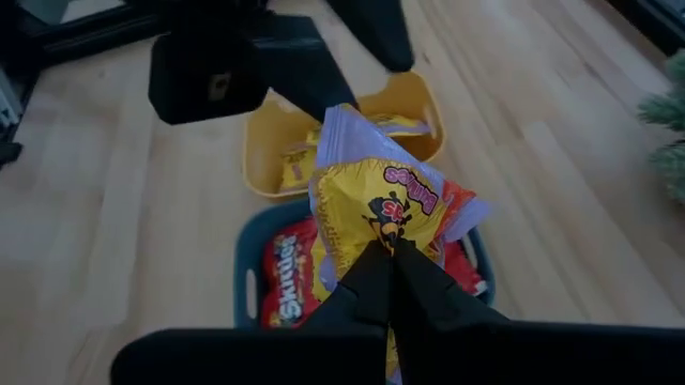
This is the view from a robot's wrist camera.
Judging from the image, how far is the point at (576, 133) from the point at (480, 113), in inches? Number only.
3.2
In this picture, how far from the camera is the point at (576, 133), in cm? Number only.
29.9
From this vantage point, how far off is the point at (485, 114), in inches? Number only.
12.8
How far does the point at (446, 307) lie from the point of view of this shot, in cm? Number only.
6.4
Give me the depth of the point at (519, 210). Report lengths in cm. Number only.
27.4
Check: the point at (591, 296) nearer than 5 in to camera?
No.
